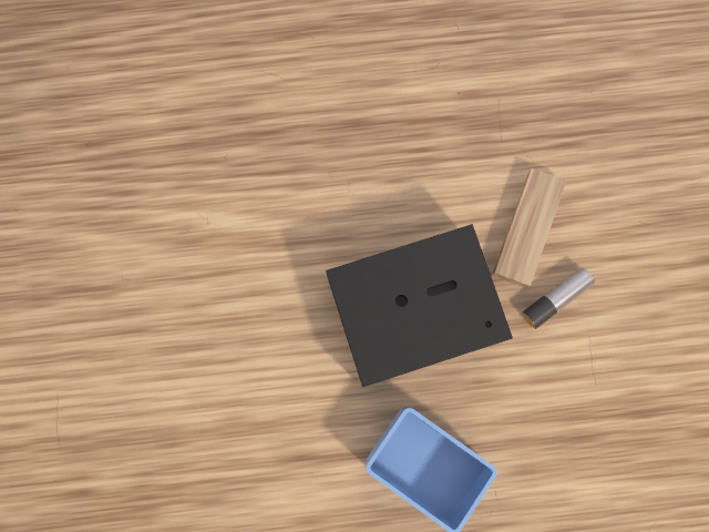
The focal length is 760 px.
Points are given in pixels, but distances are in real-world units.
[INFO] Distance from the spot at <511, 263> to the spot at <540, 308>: 3.5 cm
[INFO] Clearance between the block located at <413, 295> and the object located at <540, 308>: 1.8 cm
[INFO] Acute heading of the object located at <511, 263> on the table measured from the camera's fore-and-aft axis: 21°
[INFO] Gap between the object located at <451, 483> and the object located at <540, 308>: 8.9 cm
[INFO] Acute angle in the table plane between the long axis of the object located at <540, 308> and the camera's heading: 53°
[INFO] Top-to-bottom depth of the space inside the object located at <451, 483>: 3.1 cm
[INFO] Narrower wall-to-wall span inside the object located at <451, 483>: 4.2 cm
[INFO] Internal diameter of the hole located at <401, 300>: 0.8 cm
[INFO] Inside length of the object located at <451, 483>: 6.3 cm
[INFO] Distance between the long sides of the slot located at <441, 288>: 0.6 cm
